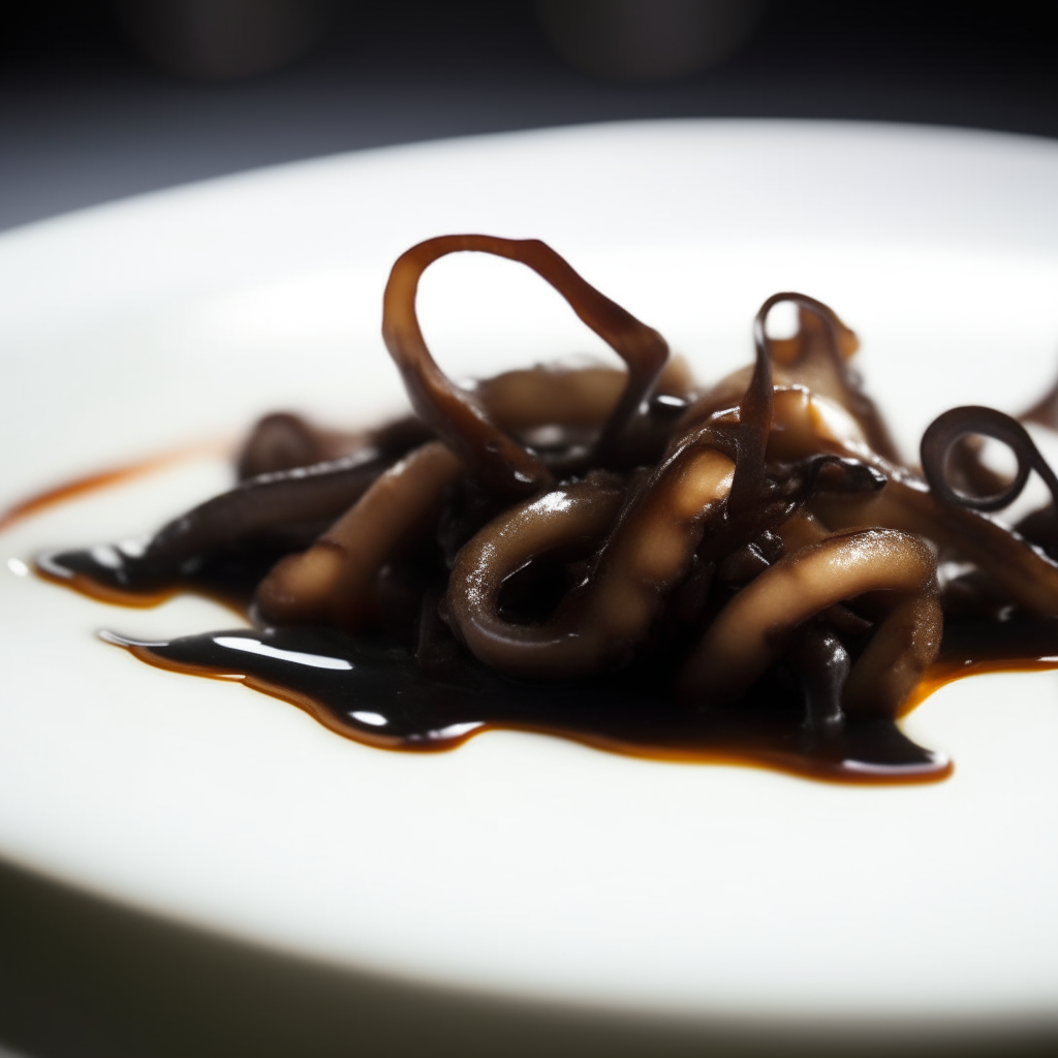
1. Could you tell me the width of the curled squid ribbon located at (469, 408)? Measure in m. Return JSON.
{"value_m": 0.036}
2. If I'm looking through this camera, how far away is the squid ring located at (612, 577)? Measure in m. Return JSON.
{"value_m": 0.260}
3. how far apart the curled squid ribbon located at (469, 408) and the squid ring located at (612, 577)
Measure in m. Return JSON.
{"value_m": 0.035}
